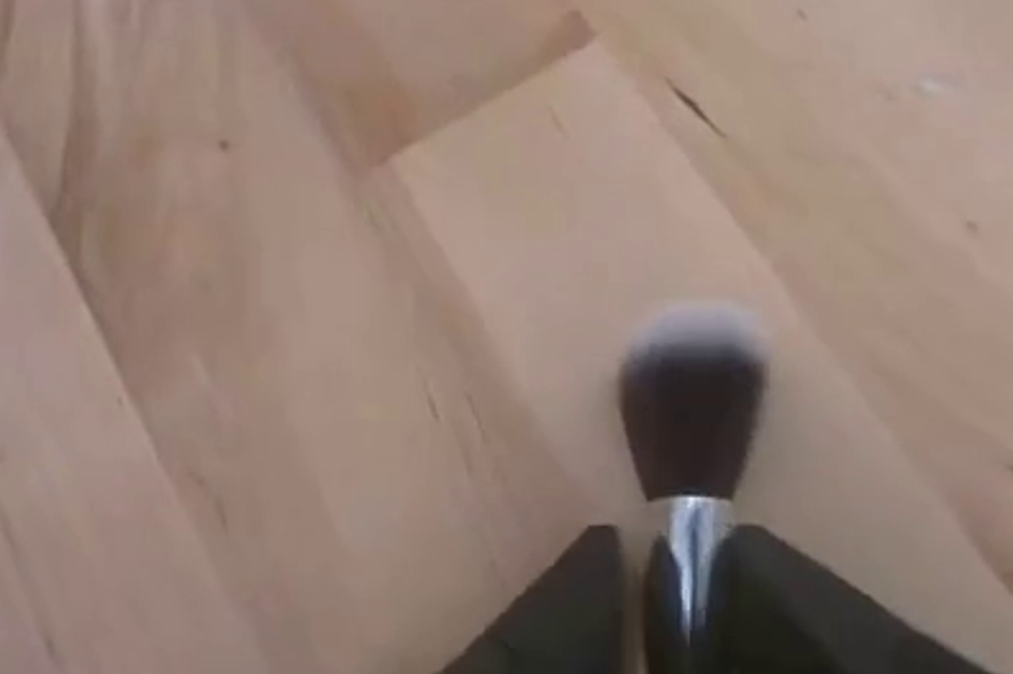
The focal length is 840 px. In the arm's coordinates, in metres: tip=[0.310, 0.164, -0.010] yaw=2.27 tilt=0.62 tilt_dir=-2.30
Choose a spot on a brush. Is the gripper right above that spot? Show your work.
Brush: at (691, 429)
Where the gripper would land: (681, 561)
Gap right in the picture: about 0.002 m
Gap up in the picture: about 0.017 m
Picture right, in the arm's axes = (cos(yaw), sin(yaw)) = (cos(2.27), sin(2.27)) = (-0.644, 0.765)
Picture up, in the arm's axes = (-sin(yaw), cos(yaw)) = (-0.765, -0.644)
Move = gap right * picture right + gap up * picture up = 0.002 * (-0.644, 0.765) + 0.017 * (-0.765, -0.644) = (-0.014, -0.009) m
Target = tip + move = (0.310, 0.164) + (-0.014, -0.009) = (0.296, 0.155) m
Length of the move = sqrt((-0.014)^2 + (-0.009)^2) = 0.017 m
Lined up (within 0.02 m)? 0.017 < 0.02, so yes
